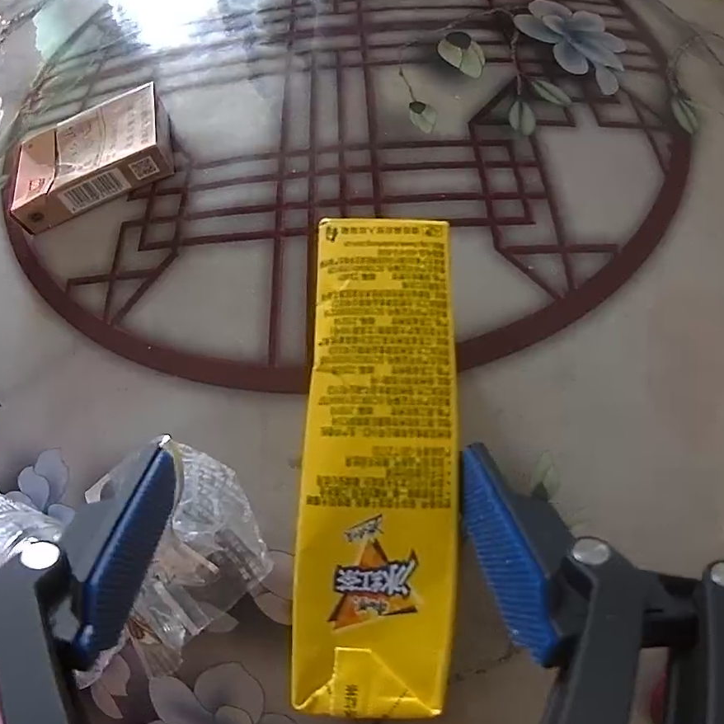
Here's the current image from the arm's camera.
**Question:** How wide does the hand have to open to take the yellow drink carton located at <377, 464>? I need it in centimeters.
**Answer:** 4 cm

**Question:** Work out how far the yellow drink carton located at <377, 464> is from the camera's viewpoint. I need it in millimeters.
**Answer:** 113 mm

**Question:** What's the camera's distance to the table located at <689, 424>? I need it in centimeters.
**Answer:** 15 cm

